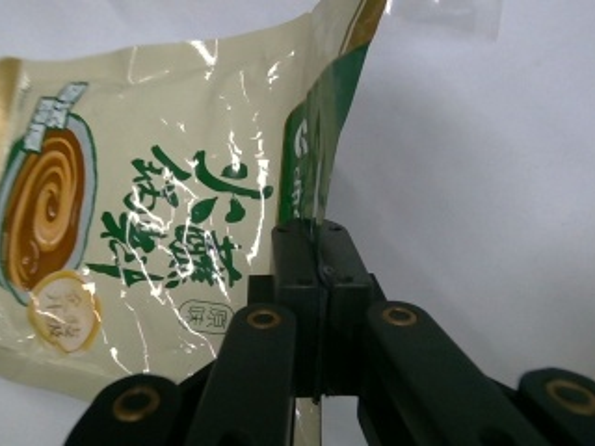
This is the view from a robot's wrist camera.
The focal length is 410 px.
Input: Quick one: depth of the spot at pixel (x=86, y=108) (centimetres)? Leave out the unit.
Output: 15.3
Input: Are the camera and the spot at pixel (x=99, y=56) separated by more than 32cm?
Output: no
Input: How far would I have to move to get from the spot at pixel (x=365, y=341) to the spot at pixel (x=86, y=108) in a straight line (centimetres)? Leave out the unit.
Output: 14.1
Input: The spot at pixel (x=521, y=223) and the spot at pixel (x=443, y=333): which of them is farther from the lens?
Output: spot at pixel (x=521, y=223)
Input: What's the distance from my viewpoint to the pouch at (x=129, y=233) (centimetres)? Leave out the unit.
Output: 14.1
